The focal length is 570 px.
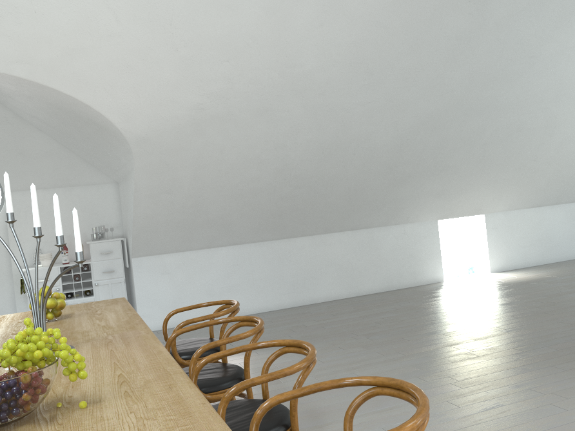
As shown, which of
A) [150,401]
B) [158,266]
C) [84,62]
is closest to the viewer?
[150,401]

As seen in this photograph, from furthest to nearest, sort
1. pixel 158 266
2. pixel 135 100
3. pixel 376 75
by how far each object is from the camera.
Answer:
pixel 158 266 → pixel 376 75 → pixel 135 100

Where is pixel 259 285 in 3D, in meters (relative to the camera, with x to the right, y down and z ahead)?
(-0.36, 0.91, 7.40)

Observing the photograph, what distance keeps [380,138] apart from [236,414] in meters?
4.57

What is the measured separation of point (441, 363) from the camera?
14.6ft

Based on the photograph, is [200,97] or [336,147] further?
[336,147]

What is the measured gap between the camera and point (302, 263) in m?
7.62

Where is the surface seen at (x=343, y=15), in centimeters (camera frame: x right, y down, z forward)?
(48, -171, 489)

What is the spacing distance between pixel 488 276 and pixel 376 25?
4796mm

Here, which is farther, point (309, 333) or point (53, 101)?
point (309, 333)

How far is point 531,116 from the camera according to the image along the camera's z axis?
697cm

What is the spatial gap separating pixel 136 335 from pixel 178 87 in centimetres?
285

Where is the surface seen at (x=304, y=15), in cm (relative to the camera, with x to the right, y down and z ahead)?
(14, -167, 476)

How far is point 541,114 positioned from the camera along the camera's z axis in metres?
7.00

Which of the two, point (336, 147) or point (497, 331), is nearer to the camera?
point (497, 331)

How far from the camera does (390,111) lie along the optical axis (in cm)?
609

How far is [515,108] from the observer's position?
22.1ft

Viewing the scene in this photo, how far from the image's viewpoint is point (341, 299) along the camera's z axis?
25.6 ft

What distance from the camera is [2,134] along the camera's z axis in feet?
21.0

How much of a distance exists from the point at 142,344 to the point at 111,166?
445 cm

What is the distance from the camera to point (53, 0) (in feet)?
13.1

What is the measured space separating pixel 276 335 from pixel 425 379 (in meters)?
2.18

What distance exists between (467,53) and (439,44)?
0.39m
